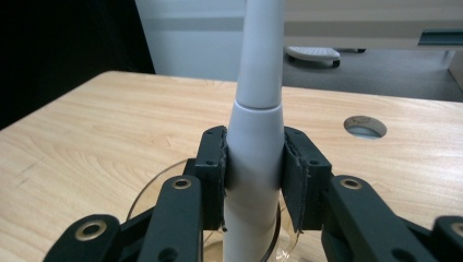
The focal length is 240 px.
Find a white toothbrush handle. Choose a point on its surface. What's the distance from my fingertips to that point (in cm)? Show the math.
Where the fingertips would meet: at (249, 149), depth ~ 11.2 cm
White toothbrush handle: at (257, 142), depth ~ 8.6 cm
Ahead = object depth - fingertip depth = 8.6 - 11.2 = -2.6 cm
Right of the fingertips ~ 0.1 cm
Down from the fingertips ~ -0.4 cm
Straight-line distance = sqrt(ahead**2 + right**2 + down**2) = sqrt((-2.6)**2 + 0.1**2 + (-0.4)**2) = 2.6 cm
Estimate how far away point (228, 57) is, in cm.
140.9
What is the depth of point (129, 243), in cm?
6.4
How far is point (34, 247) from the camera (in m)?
0.22
